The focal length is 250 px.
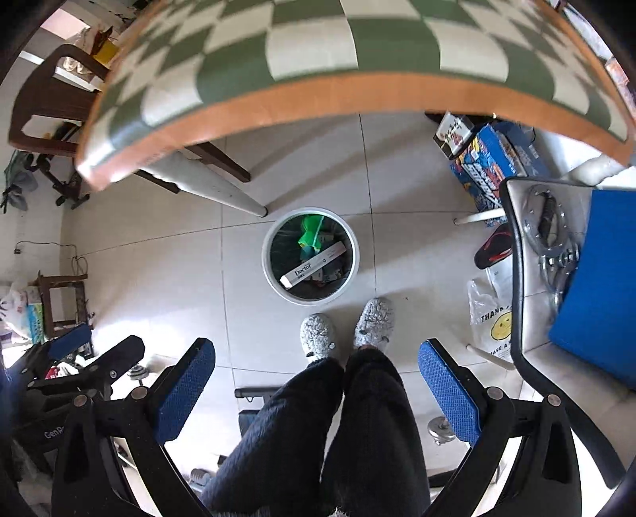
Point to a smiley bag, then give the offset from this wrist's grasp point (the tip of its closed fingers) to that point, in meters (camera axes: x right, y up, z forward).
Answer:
[493, 322], offset (0.609, -0.144, 0.537)

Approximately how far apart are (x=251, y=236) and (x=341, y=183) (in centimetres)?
39.4

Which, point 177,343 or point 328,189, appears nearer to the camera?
point 328,189

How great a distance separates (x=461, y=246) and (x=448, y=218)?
114mm

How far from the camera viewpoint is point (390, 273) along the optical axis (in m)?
0.825

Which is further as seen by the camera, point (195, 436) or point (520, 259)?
point (195, 436)

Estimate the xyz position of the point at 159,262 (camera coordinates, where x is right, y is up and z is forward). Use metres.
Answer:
(-0.752, 0.039, 0.999)

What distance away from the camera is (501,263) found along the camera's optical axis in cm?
72.7

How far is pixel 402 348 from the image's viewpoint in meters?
0.821

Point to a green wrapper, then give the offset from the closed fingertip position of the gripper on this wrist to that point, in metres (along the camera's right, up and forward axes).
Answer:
(310,235), offset (-0.015, 0.122, 0.463)

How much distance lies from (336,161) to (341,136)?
0.114 m

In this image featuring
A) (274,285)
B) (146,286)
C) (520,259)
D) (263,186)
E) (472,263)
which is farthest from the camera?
(146,286)

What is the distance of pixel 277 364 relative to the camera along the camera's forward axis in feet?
2.945

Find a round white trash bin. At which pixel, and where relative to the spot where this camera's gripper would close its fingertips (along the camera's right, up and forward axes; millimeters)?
(267, 265), offset (-126, 48, 490)

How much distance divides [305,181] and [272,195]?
5.52 inches

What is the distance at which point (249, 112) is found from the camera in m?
0.190

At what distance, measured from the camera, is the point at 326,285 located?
71.9cm

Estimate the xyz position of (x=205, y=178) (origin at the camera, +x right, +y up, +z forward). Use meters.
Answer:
(-0.248, 0.205, 0.477)

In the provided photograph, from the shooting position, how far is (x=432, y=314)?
2.624 ft

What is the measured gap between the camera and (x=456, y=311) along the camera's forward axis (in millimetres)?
784
